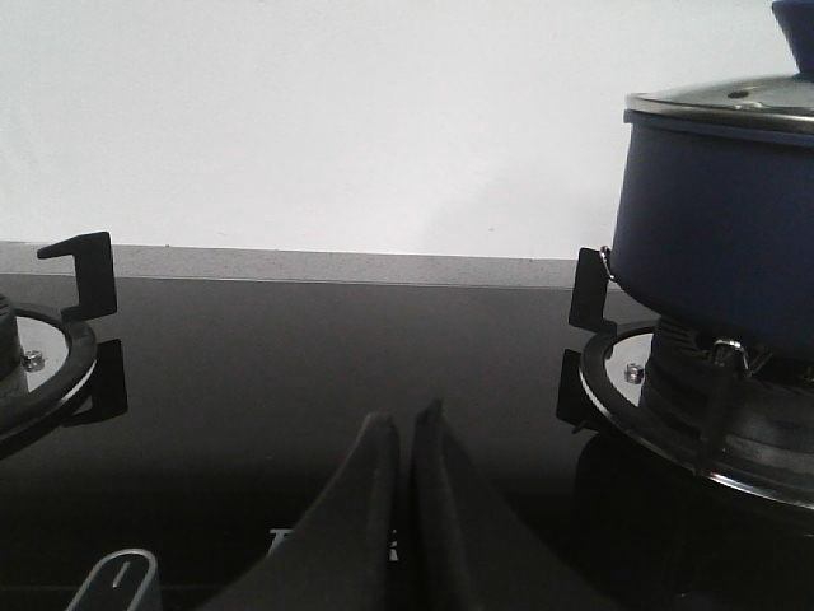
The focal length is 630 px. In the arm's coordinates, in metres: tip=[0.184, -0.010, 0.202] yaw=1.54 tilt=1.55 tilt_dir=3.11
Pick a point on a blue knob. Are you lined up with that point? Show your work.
Blue knob: at (801, 32)
Where the gripper would land if lowered vertically: below the image
Error right in the image ≈ 0.164 m
Error up in the image ≈ 0.189 m
Image right, in the arm's axes = (cos(yaw), sin(yaw)) = (cos(1.54), sin(1.54)) = (0.031, 1.000)
Image up, in the arm's axes = (-sin(yaw), cos(yaw)) = (-1.000, 0.031)
Move = error right · image right + error up · image up = 0.164 · (0.031, 1.000) + 0.189 · (-1.000, 0.031) = (-0.184, 0.170) m
Target = tip + move = (0.184, -0.010) + (-0.184, 0.170) = (0.000, 0.160) m
Distance to move = √((-0.184)² + 0.170²) = 0.251 m
Lined up (within 0.02 m)? 0.251 ≥ 0.02, so no
